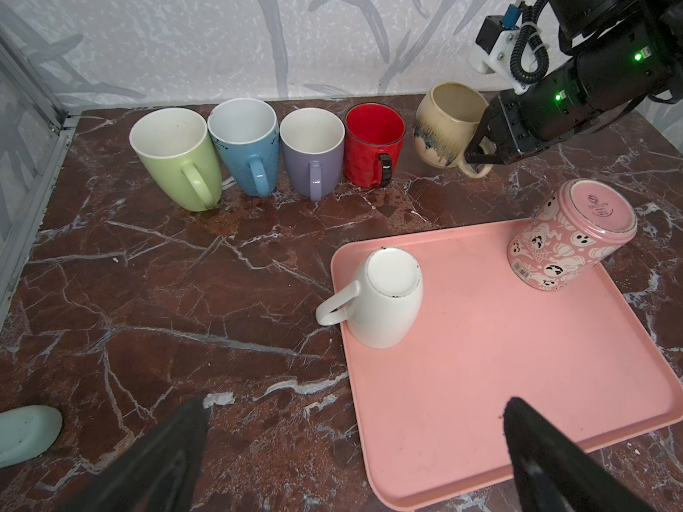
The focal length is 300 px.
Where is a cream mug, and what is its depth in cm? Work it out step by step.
Position in the image: (445, 122)
Endpoints: (413, 132), (476, 129)
Size in pixels = sqrt((476 - 413)^2 + (132 - 129)^2) = 63 px
Real size: about 8.4 cm
Depth = focal length * real size / size in pixels = 300 * 8.4 / 63 = 40.0 cm
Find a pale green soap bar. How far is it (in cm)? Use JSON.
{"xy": [11, 436], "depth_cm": 24.9}
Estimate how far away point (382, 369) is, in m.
0.329
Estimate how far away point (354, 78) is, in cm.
59.4
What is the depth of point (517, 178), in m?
0.512
